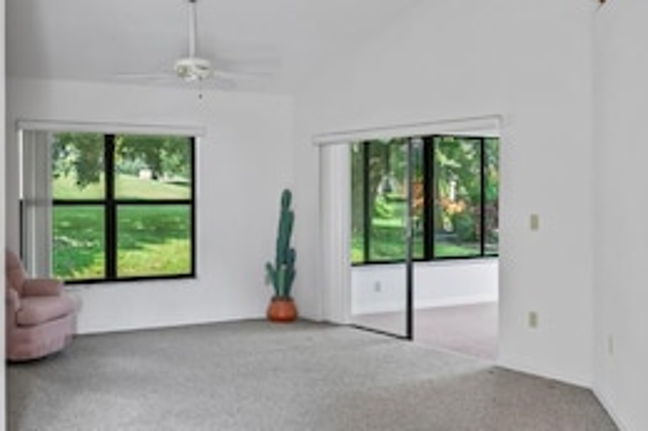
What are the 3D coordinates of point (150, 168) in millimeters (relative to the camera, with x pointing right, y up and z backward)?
(-1662, 453, -6791)

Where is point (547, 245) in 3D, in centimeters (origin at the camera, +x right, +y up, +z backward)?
(151, -20, -531)

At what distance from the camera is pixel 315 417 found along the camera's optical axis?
4.28m

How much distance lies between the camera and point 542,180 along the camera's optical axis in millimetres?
5301

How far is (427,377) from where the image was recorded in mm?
5287

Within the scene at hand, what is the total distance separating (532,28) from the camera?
5267 millimetres

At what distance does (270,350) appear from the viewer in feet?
19.6

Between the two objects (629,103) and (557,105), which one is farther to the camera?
(557,105)

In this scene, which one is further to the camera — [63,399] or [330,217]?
[330,217]

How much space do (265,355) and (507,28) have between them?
3041mm

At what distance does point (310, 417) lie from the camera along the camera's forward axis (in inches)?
169

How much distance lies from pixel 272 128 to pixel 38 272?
8.71 feet

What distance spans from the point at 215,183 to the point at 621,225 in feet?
12.7

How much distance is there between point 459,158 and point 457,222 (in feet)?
2.57

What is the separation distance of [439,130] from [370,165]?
151 cm

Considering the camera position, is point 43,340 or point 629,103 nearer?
point 629,103

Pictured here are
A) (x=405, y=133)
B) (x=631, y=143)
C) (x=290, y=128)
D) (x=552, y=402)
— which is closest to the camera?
(x=631, y=143)

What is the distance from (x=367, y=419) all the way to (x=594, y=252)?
1880 mm

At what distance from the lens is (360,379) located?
5146 mm

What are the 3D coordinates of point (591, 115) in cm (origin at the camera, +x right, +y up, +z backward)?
(170, 65, -495)

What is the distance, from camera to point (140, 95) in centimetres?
653

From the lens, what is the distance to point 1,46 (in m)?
3.23

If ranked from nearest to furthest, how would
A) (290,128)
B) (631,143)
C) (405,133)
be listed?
1. (631,143)
2. (405,133)
3. (290,128)
